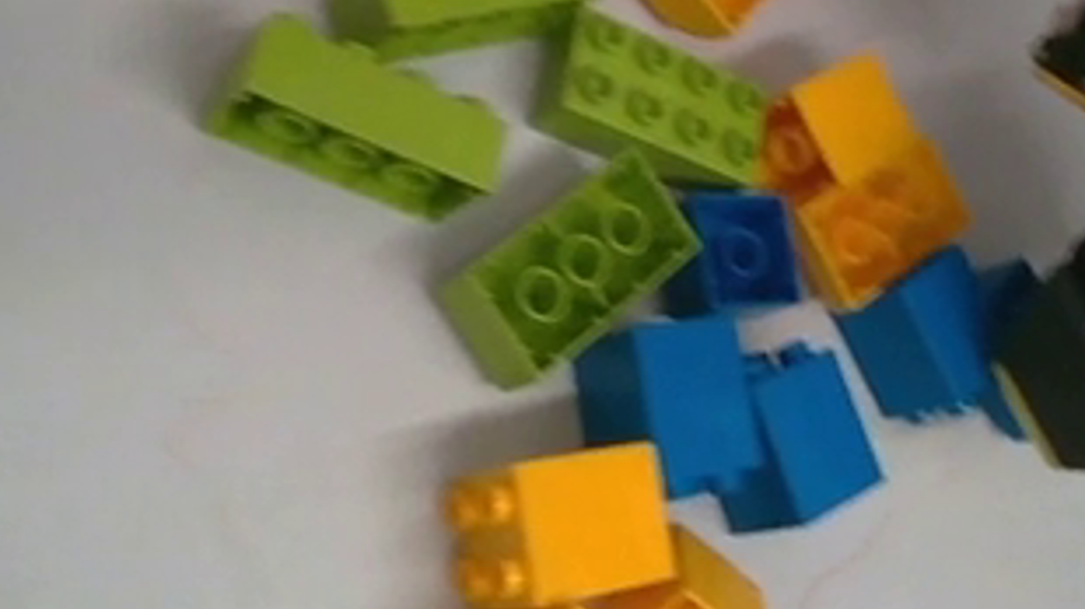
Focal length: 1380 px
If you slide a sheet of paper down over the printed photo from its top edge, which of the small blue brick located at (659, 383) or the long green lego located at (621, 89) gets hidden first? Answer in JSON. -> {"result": "the long green lego"}
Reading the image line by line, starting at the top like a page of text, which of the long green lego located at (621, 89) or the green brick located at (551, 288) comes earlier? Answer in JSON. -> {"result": "the long green lego"}
